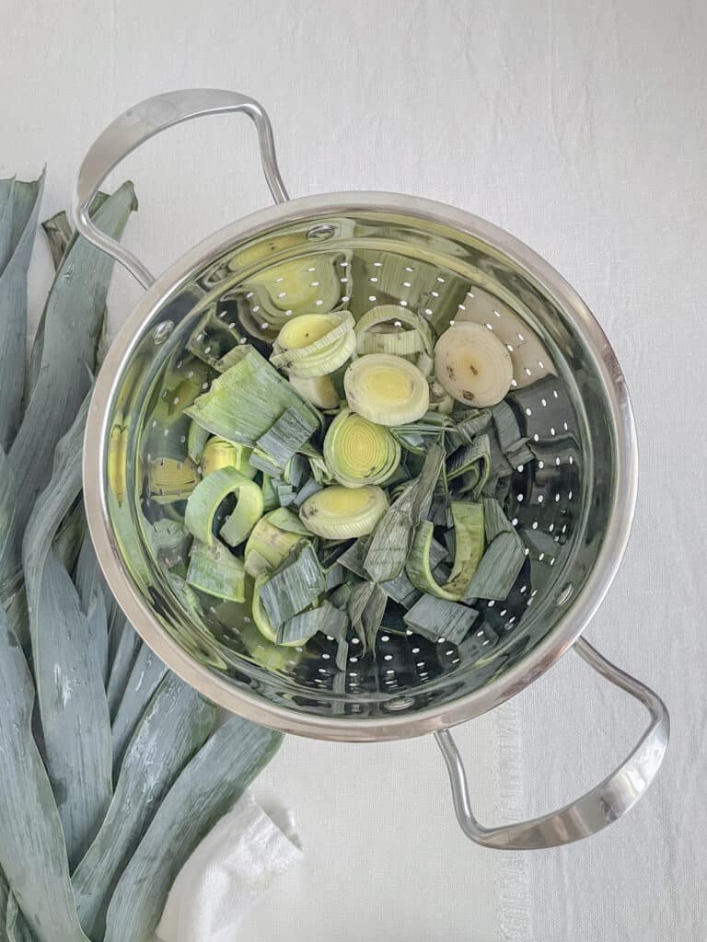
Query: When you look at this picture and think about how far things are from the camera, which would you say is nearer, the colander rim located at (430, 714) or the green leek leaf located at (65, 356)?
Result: colander rim
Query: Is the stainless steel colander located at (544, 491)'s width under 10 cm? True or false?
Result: false
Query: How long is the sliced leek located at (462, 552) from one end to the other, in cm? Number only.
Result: 4.7
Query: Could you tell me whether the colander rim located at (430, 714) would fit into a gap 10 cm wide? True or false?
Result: false
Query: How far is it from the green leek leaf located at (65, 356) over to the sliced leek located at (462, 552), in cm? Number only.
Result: 21.5
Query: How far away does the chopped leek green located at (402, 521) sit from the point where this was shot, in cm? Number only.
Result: 60.1
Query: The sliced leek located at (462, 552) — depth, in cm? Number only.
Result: 60.8
